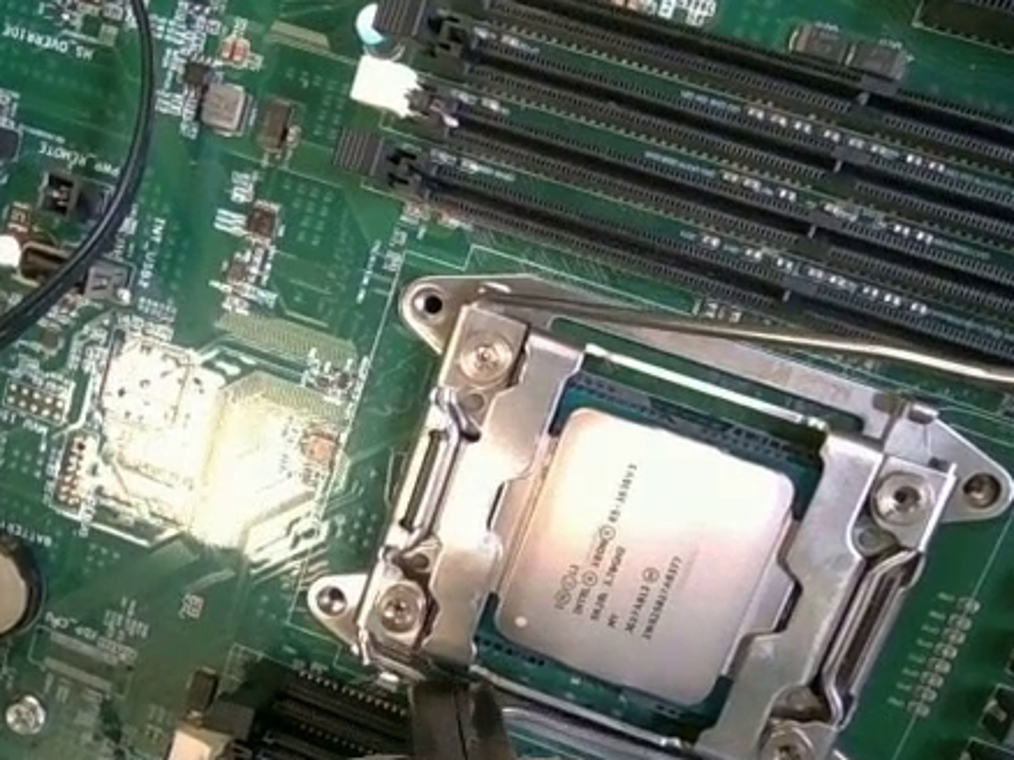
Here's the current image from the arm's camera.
teleop here, will the cpu at (x=651, y=550) fit between the pads at 0.02 metres open? Reply YES or NO. Answer: NO.
what is distance of the cpu at (x=651, y=550) to the camera Answer: 0.148 metres.
